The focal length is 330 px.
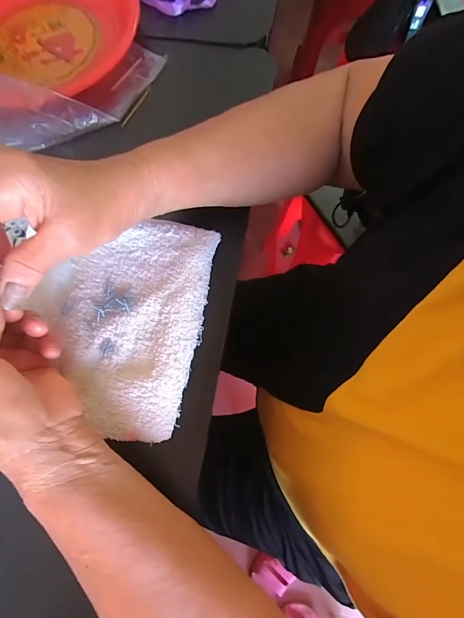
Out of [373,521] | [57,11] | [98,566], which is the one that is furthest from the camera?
[57,11]

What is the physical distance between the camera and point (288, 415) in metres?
0.310

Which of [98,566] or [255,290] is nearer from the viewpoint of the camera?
[98,566]

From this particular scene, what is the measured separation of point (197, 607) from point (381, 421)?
0.515 feet

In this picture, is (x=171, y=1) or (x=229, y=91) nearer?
(x=171, y=1)

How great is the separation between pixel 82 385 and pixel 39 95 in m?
0.273

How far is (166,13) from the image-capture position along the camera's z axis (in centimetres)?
43.5

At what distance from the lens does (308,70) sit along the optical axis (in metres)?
1.409

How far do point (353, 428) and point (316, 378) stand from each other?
246mm

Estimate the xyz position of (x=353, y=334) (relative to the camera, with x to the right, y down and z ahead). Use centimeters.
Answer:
(15.9, 4.0, 45.8)

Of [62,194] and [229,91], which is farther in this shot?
[229,91]

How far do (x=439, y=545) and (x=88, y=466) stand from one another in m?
0.193

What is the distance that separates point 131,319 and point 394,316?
0.322m

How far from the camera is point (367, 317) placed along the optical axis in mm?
448

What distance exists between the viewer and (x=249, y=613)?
7.33 inches

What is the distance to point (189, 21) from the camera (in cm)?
43.7

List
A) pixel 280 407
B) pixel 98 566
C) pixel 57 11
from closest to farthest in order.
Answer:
pixel 98 566 → pixel 280 407 → pixel 57 11

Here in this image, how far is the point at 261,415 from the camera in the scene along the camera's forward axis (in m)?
0.377

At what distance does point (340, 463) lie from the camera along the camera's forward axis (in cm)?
23.3

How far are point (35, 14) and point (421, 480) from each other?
0.601 meters

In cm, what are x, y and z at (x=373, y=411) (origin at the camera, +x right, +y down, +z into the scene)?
(9.1, 6.9, 21.9)

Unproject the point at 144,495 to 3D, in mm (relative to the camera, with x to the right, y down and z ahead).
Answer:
(-58, 125, 201)

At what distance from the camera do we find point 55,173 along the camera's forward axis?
197mm
